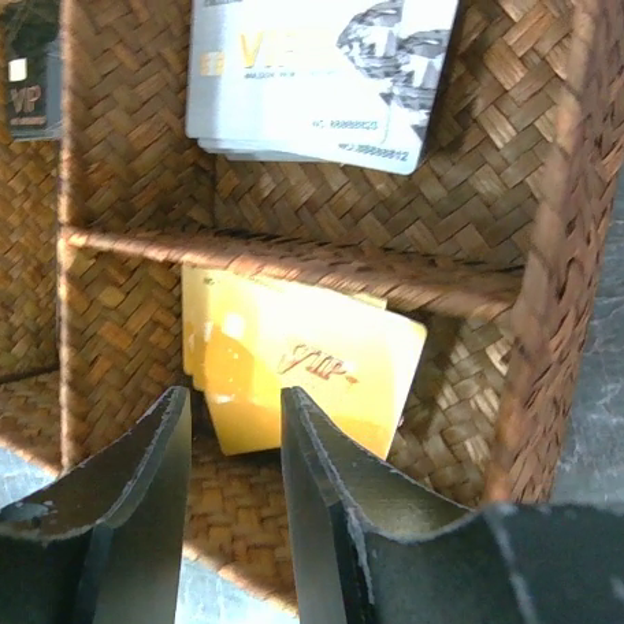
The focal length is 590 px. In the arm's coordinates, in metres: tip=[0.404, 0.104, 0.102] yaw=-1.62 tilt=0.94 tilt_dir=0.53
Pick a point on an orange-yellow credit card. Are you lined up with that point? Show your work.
Orange-yellow credit card: at (289, 335)
Going straight down, the gripper lands at: (358, 357)
Error right in the picture ≈ -0.027 m
Error up in the picture ≈ 0.006 m
Picture right, in the arm's axes = (cos(yaw), sin(yaw)) = (cos(-1.62), sin(-1.62)) = (-0.049, -0.999)
Picture up, in the arm's axes = (-sin(yaw), cos(yaw)) = (0.999, -0.049)
Move = error right * picture right + error up * picture up = -0.027 * (-0.049, -0.999) + 0.006 * (0.999, -0.049) = (0.007, 0.027) m
Goal = tip + move = (0.404, 0.104) + (0.007, 0.027) = (0.411, 0.131) m
Distance to move = sqrt(0.007^2 + 0.027^2) = 0.028 m
Lined up (within 0.02 m)? 0.028 >= 0.02, so no
